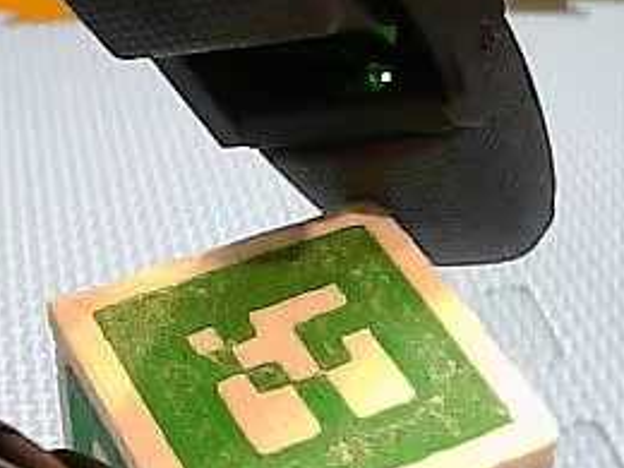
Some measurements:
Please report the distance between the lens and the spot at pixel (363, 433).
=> 131 mm
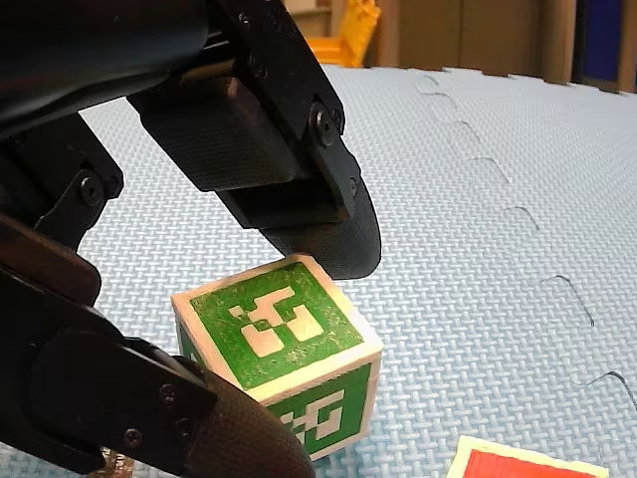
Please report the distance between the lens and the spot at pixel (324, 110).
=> 127 mm
